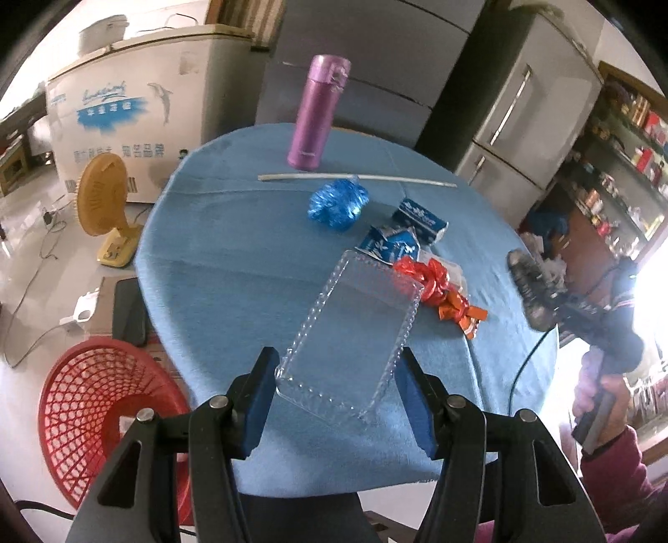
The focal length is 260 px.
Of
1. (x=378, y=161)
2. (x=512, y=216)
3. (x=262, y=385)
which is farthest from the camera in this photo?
(x=512, y=216)

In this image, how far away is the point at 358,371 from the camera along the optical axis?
0.097 m

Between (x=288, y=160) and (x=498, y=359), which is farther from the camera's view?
(x=288, y=160)

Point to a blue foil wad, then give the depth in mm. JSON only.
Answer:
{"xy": [338, 204], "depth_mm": 319}

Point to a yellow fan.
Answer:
[104,209]

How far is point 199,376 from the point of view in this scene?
19.3 cm

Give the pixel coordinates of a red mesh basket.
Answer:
(100,421)

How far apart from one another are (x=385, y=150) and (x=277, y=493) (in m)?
0.804

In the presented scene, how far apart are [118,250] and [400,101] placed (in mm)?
1251

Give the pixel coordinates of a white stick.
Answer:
(355,178)

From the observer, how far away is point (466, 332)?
0.303m

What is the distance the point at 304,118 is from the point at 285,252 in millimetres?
258

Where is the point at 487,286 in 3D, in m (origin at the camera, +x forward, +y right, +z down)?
(0.407, 0.281, -0.001)

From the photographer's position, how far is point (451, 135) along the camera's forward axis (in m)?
0.977

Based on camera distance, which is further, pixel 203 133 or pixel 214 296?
pixel 203 133

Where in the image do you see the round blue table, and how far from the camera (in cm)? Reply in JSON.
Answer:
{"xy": [233, 267], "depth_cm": 27.1}

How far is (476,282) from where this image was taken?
40.3 centimetres

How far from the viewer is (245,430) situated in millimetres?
65

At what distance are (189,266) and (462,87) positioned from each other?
56.09 inches

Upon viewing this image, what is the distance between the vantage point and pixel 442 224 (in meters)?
0.398

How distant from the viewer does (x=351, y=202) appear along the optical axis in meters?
0.322

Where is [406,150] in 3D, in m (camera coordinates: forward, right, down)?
(0.752, 0.247, -0.463)

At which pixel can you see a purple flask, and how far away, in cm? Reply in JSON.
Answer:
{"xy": [317, 113], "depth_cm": 36.3}
